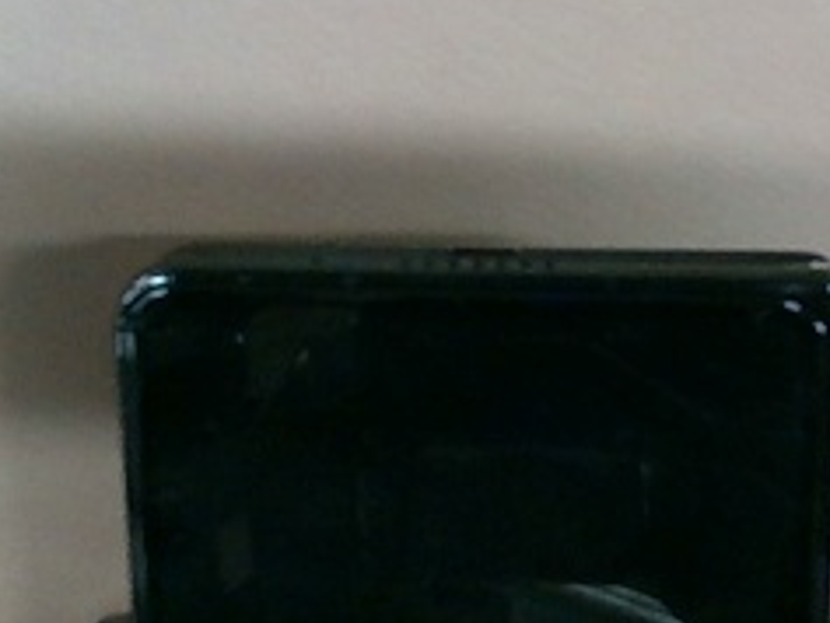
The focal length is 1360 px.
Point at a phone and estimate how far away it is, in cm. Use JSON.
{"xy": [485, 509], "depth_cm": 13.0}
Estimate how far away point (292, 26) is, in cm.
14.8
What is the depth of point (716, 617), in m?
0.13
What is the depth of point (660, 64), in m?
0.16
